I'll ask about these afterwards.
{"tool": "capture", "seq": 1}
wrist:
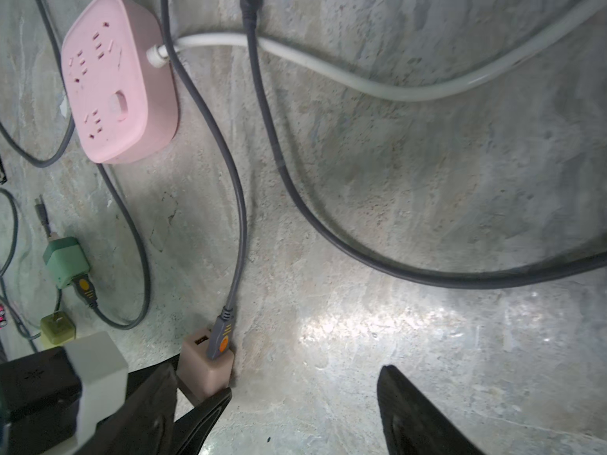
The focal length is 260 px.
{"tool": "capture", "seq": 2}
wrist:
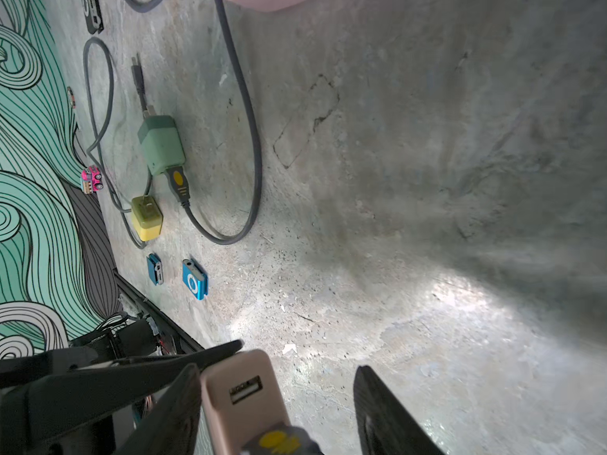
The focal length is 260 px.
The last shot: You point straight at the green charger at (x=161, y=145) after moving 110 millimetres left and 43 millimetres up.
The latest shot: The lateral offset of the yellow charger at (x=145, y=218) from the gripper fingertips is 169 millimetres left.
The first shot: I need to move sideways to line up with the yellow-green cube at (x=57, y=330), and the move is 296 millimetres left.
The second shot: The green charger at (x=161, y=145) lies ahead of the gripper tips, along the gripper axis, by 196 millimetres.
